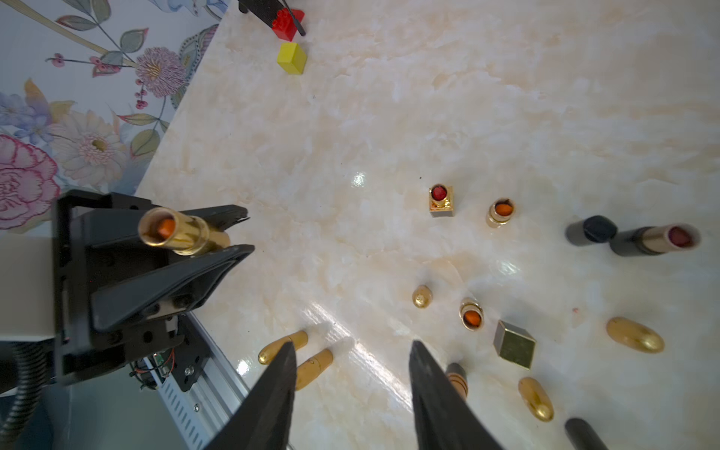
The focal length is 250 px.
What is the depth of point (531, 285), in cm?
23.6
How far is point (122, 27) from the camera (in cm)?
44.4
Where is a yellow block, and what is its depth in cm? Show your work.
Location: (291, 57)
Edge pixels: (278, 54), (305, 62)
Apparent size = sqrt((305 - 278)^2 + (62 - 54)^2) = 28 px
Actual size: about 4.0 cm
Distance = focal length * actual size / apparent size = 250 * 4.0 / 28 = 35.7 cm
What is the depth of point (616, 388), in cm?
20.3
